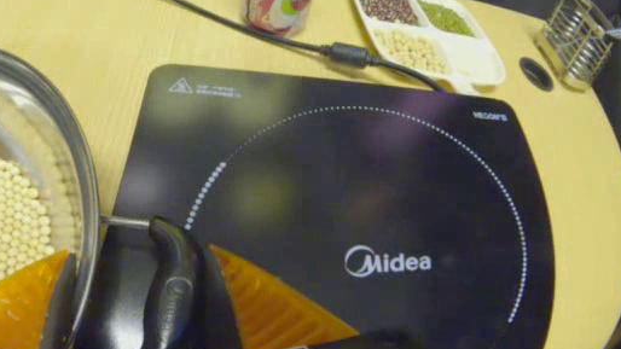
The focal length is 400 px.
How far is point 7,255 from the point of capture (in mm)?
153

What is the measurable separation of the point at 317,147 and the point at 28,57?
0.26 meters

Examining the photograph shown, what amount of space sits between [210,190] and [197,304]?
8.3 cm

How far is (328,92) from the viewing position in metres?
0.24

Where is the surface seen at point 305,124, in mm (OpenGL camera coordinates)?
(-3, 32, -227)

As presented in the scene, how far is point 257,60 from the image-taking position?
31.8 centimetres

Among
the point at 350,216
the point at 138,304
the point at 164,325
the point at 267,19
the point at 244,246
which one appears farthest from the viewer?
the point at 267,19

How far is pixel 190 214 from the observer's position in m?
0.18

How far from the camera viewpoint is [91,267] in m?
0.12

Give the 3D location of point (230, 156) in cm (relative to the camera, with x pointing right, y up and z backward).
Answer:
(-4.3, 1.1, -20.4)

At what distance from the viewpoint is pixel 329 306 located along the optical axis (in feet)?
0.57

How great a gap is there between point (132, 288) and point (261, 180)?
0.09 metres

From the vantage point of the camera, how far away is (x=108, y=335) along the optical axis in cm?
14.1

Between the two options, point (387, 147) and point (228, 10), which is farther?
point (228, 10)

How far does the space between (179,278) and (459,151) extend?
19.5 cm

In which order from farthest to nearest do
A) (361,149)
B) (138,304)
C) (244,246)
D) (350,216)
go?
(361,149), (350,216), (244,246), (138,304)

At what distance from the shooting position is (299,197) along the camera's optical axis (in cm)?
20.1

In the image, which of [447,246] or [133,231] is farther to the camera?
[447,246]

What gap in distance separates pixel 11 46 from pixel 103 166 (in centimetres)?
18.4

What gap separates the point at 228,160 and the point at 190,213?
39mm

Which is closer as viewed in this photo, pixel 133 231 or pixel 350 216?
pixel 133 231

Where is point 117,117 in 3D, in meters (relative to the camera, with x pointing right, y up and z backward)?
(-0.136, 0.045, -0.249)

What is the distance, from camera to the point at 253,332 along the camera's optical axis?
98mm
